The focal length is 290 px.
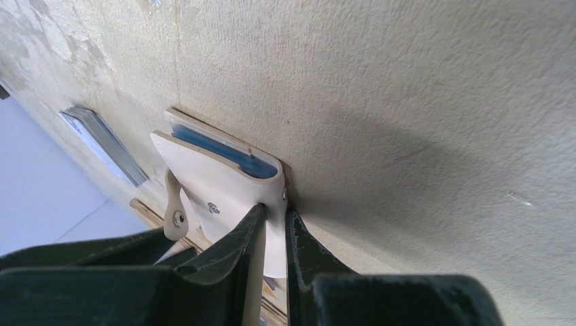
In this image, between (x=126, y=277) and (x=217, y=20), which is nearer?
(x=126, y=277)

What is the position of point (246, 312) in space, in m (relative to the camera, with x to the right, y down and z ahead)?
(-0.011, 0.035, 0.069)

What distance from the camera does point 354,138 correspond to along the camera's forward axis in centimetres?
9.0

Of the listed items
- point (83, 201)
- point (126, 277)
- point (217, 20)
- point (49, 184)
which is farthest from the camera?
point (83, 201)

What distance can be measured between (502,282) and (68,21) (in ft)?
0.762

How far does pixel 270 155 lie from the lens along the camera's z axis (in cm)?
12.5

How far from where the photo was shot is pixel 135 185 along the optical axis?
29.5 centimetres

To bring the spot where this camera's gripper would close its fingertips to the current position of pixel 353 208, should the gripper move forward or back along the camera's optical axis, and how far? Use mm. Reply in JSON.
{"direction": "back", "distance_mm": 31}

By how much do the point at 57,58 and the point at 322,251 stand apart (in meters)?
0.241

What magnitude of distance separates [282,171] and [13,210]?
0.764 metres

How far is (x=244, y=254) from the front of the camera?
85 millimetres

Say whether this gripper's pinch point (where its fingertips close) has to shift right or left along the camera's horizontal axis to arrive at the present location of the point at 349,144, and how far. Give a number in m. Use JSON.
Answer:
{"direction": "right", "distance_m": 0.026}

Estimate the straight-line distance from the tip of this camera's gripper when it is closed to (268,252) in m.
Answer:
0.038

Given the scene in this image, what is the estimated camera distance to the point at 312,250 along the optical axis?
0.089 metres

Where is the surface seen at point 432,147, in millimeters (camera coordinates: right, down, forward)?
(37, -5, 76)

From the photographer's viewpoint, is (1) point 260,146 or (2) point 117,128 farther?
(2) point 117,128

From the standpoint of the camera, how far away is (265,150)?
126mm

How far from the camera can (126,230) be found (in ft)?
2.511

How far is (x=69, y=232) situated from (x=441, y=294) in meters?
0.938

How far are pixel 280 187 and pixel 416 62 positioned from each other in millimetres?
78

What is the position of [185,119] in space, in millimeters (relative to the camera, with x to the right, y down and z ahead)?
(-54, -23, 146)

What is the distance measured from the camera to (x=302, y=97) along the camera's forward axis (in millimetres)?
92

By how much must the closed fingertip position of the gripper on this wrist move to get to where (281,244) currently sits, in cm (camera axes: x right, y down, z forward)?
(0.2, 1.9, 1.3)

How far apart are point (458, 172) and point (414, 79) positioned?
2.8 cm

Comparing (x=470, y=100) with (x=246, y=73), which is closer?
(x=470, y=100)

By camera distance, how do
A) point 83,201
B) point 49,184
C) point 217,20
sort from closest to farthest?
point 217,20 < point 49,184 < point 83,201

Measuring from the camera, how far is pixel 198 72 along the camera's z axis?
116mm
